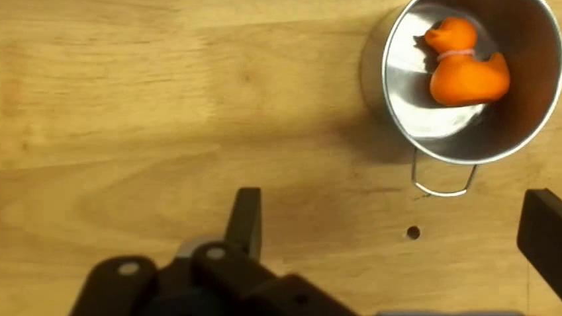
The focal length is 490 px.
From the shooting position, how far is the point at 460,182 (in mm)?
317

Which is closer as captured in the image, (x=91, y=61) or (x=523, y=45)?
(x=523, y=45)

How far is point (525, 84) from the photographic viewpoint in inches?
10.61

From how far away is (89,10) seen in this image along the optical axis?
0.948 feet

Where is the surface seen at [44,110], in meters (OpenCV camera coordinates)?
(-0.142, -0.029, 0.298)

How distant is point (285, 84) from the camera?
30.1cm

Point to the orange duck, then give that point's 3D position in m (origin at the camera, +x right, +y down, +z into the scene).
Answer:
(469, 78), at (0.111, -0.047, 0.282)

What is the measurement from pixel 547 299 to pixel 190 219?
253 mm

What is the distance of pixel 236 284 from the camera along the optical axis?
0.103 meters

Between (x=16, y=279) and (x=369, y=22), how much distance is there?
10.83 inches

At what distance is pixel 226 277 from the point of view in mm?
106

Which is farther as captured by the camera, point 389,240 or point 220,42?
point 389,240

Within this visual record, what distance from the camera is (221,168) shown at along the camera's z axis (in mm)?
309

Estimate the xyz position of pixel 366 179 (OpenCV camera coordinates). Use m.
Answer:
(0.056, 0.014, 0.314)

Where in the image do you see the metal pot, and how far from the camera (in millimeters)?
(537,56), 257 millimeters

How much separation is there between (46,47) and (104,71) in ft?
0.116

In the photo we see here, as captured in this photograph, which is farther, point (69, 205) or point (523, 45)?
point (69, 205)

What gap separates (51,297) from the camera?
32.0cm
